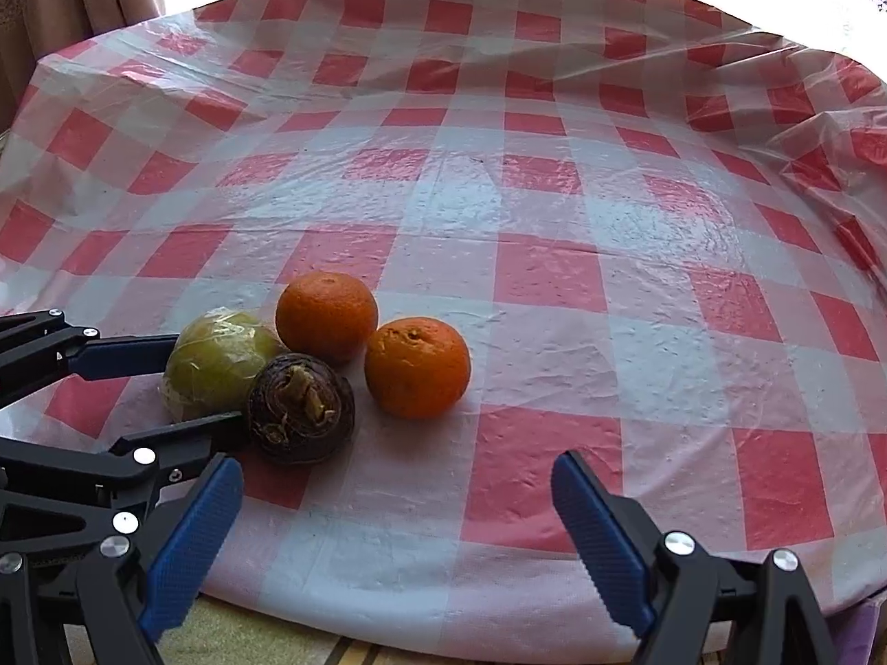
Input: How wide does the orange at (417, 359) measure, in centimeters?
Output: 3.6
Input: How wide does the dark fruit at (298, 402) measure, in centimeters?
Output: 3.7
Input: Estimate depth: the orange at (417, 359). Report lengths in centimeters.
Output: 14.0
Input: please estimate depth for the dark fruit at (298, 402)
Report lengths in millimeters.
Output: 133
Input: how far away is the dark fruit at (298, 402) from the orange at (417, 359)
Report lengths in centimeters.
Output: 4.1
